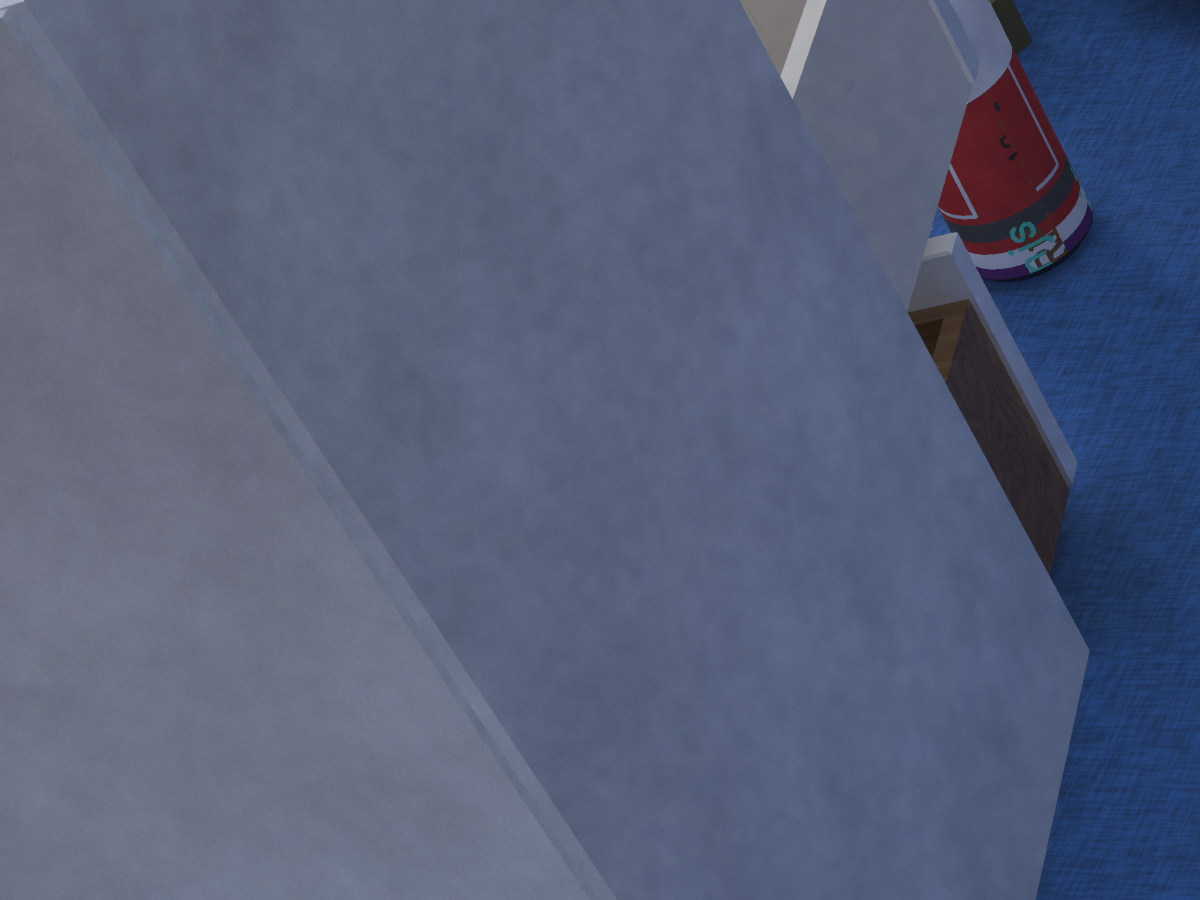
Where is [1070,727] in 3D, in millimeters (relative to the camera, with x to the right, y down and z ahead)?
(157, 93, 1325)

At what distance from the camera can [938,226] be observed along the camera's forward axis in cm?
159.8

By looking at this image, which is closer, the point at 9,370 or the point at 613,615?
the point at 9,370

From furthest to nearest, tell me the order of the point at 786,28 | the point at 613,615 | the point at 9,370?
the point at 786,28, the point at 613,615, the point at 9,370

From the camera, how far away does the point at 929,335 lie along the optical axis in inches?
53.83

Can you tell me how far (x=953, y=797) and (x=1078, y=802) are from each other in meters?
0.082

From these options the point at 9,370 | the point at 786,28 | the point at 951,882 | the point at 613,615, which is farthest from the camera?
the point at 786,28

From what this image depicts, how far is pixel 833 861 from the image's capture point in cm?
114.8

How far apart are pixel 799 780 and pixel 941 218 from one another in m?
0.506

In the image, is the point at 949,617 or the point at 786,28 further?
the point at 786,28

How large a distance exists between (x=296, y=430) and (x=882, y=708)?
310mm

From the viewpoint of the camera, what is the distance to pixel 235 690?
100.7 centimetres

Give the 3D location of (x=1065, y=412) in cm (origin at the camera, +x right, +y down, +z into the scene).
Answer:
(17.2, -1.4, 146.3)

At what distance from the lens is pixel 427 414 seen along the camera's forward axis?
994 mm

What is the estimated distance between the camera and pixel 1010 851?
1262 mm

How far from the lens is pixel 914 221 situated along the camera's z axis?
1.333 meters

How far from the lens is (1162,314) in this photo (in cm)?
148.2

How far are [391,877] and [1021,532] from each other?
35.0cm

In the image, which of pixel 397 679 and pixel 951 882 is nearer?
pixel 397 679

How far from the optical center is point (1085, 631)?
136.2 centimetres

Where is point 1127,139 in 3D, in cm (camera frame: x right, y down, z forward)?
(21.1, -12.4, 158.2)

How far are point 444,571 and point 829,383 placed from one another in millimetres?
252

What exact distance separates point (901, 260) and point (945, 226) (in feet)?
0.925
